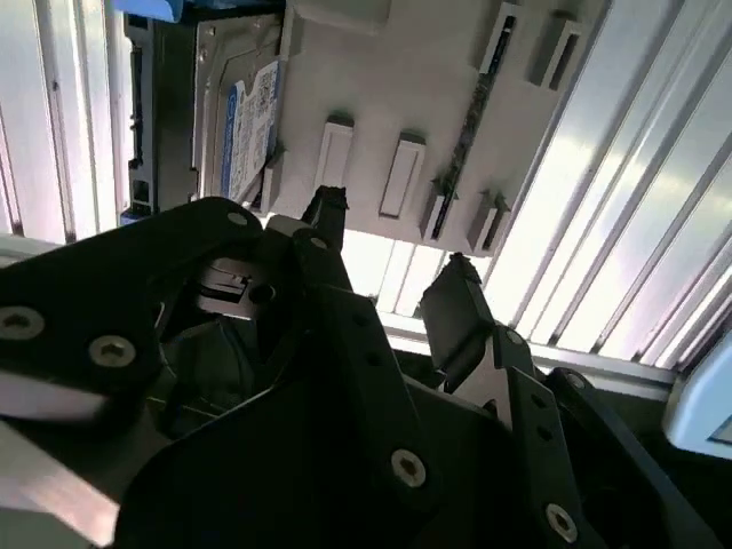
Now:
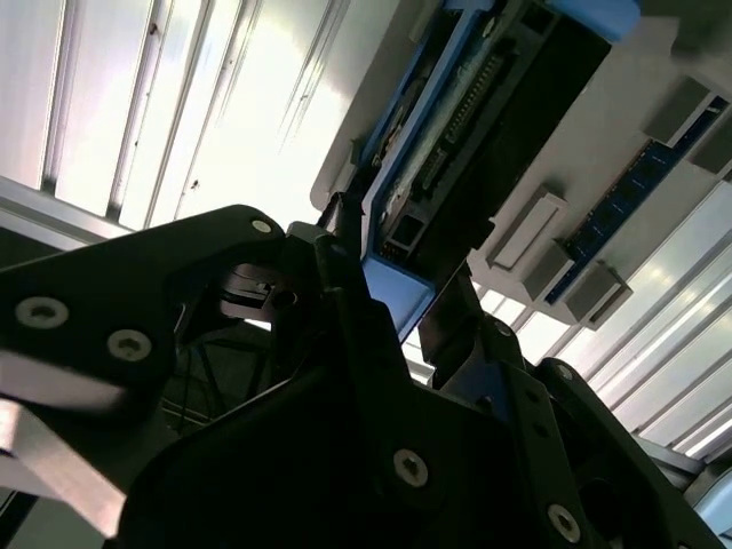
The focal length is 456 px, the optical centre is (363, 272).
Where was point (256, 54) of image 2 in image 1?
hidden
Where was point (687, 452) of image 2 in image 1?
[657, 362]
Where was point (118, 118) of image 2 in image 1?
[49, 163]
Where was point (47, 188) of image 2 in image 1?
[18, 231]
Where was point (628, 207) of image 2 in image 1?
[471, 136]
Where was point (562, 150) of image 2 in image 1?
[404, 100]
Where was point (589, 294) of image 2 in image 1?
[478, 224]
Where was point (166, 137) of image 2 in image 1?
[89, 170]
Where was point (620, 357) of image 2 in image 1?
[547, 280]
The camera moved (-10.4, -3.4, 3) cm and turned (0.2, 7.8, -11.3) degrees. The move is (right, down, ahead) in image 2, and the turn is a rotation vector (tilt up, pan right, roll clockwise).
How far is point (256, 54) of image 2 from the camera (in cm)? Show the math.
Same point in image 1: hidden, so can't triangulate
Depth ~ 23.9 cm
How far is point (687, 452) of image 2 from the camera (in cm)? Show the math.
Same point in image 1: (657, 362)
Lens distortion: small
Corrected for the turn = (657, 362) rotated by (-0.2, -7.8, 11.3) degrees = (555, 403)
Shift in x = 555 - 687 = -132 px
Pixels from centre = 555 - 363 = 192 px
Depth = (focal length * move right - pixels from centre * move ahead) / shift = (456 * (-10.4) - 192 * 3) / (-132) = (-4742.4 - 576) / (-132) = -5318.4 / (-132) = 40.3 cm
